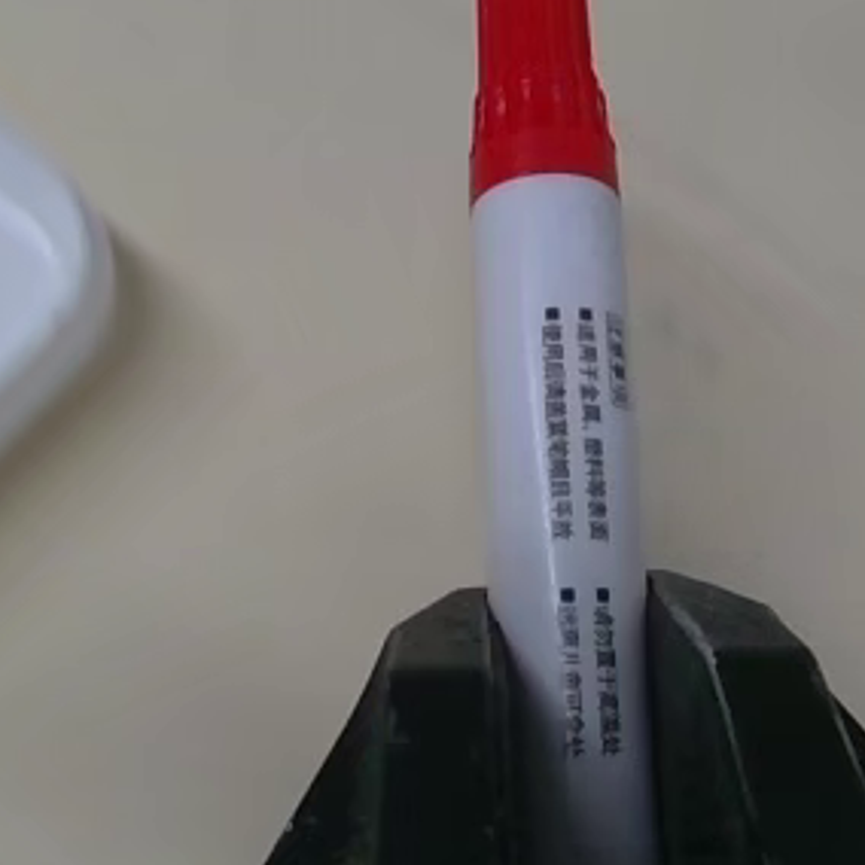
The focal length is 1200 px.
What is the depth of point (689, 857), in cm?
7.6
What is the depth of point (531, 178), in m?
0.096
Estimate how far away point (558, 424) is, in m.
0.091
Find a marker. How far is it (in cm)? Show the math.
Location: (561, 446)
Edges: (490, 564), (642, 554)
Apparent span = sqrt((642 - 490)^2 + (564 - 554)^2) = 152 px
Physical span ≈ 1.1 cm
Distance from the camera = focal length * physical span / apparent span = 1200 * 1.1 / 152 = 8.7 cm
